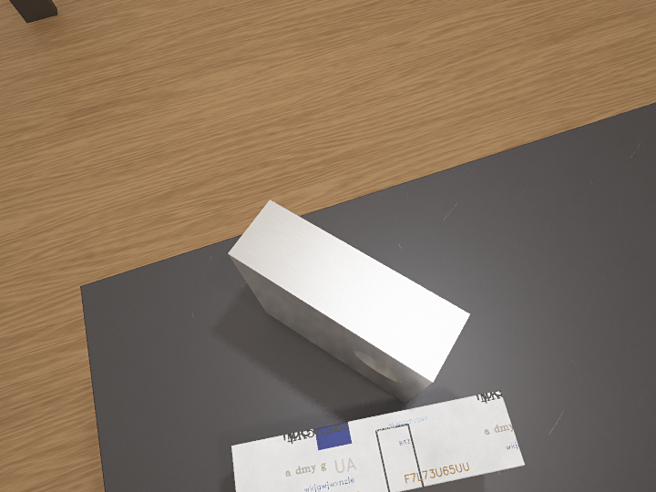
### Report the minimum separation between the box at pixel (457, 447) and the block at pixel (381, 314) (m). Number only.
0.012

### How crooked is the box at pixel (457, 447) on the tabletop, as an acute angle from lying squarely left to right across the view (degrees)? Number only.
11

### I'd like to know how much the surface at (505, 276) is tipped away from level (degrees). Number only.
0

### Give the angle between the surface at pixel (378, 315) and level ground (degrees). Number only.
0

